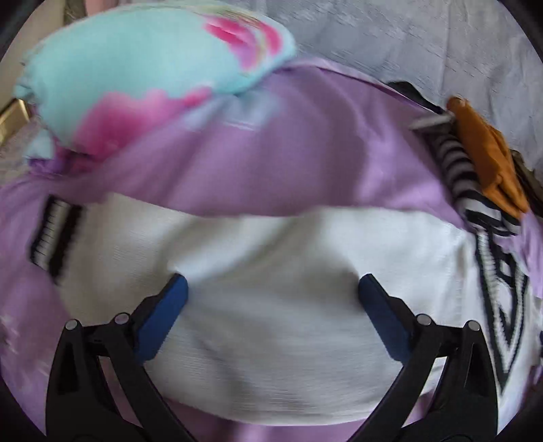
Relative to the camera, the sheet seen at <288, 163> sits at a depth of 16.8 cm.
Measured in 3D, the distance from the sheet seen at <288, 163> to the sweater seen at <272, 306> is 11.4 cm.
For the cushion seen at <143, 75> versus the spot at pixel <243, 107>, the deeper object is the spot at pixel <243, 107>.
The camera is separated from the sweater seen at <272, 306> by 9.7 cm.
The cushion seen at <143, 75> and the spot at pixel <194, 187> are 10.3 cm apart.
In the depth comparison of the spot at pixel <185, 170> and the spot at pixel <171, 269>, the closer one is the spot at pixel <171, 269>.
